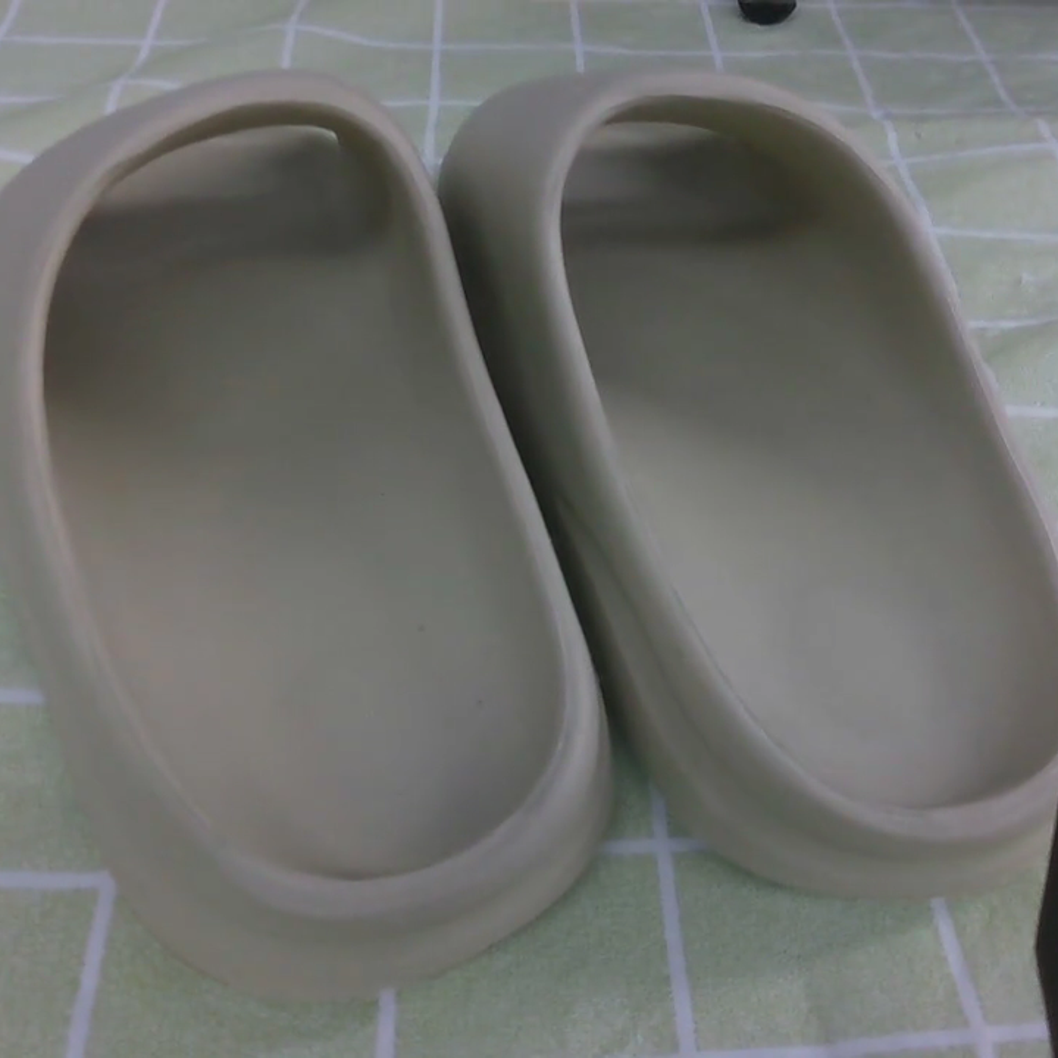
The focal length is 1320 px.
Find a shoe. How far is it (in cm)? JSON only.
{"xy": [263, 516], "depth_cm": 27.0}
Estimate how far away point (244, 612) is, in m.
0.253
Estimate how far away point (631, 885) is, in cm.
23.2
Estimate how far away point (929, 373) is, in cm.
28.8
